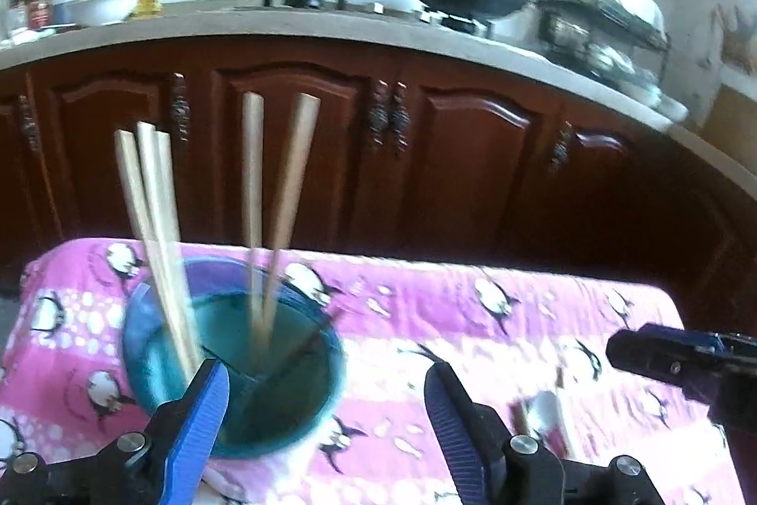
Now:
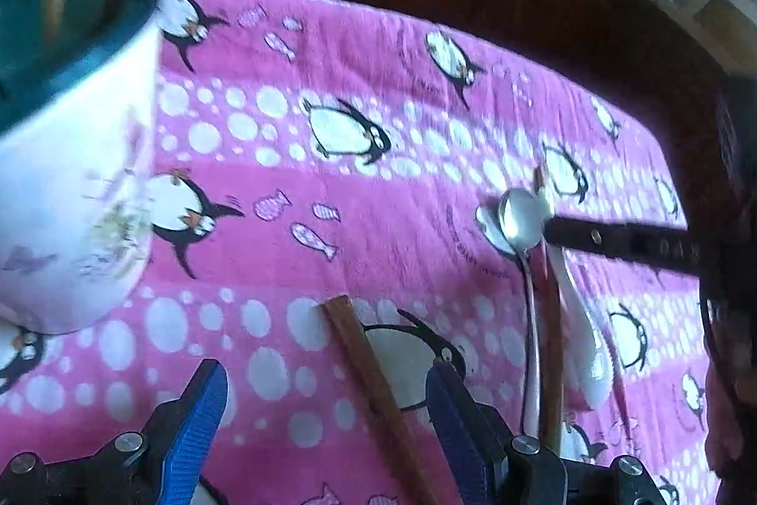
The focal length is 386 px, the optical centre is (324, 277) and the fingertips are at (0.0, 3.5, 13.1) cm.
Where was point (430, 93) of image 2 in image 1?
[480, 330]
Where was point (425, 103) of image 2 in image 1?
[476, 338]
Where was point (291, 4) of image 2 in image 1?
[382, 272]
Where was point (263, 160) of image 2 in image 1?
[374, 396]
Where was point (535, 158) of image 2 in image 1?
[558, 359]
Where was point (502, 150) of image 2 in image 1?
[532, 362]
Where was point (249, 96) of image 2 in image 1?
[361, 347]
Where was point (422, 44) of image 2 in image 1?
[473, 292]
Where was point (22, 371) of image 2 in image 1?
out of view
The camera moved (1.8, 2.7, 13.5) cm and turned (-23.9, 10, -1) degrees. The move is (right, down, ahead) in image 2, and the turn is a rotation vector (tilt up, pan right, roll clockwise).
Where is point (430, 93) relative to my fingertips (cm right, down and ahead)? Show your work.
Match in image 1: (480, 330)
Lens distortion: too large to triangulate
Depth ≈ 24.3 cm
Right of the camera ≈ 7.5 cm
Down from the camera ≈ -12.9 cm
From the fingertips = (right, down, depth) − fingertips = (7.5, -12.9, 24.3) − (0.0, 3.5, 13.1) = (7.5, -16.4, 11.2) cm
Would closing now pinch that exact spot? no
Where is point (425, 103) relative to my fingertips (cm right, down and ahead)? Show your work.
Match in image 1: (476, 338)
Lens distortion: too large to triangulate
Depth ≈ 24.5 cm
Right of the camera ≈ 7.1 cm
Down from the camera ≈ -12.2 cm
From the fingertips = (right, down, depth) − fingertips = (7.1, -12.2, 24.5) − (0.0, 3.5, 13.1) = (7.1, -15.7, 11.4) cm
Would closing now pinch that exact spot? no
